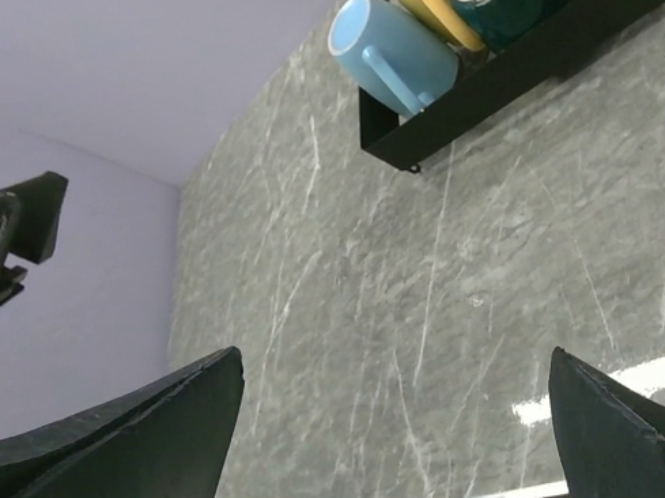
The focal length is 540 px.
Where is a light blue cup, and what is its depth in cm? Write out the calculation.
Pixel: (393, 56)
Endpoints: (362, 88), (417, 22)
Size in pixels = sqrt((417 - 362)^2 + (88 - 22)^2) = 86 px
True size: about 7.5 cm
Depth = focal length * true size / size in pixels = 540 * 7.5 / 86 = 47.1 cm
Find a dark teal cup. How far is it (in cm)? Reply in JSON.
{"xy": [502, 7], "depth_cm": 37.4}
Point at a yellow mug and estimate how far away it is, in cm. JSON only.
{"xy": [433, 11], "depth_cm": 44.8}
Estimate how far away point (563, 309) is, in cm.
39.9
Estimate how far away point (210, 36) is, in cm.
81.7
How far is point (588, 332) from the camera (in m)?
0.381
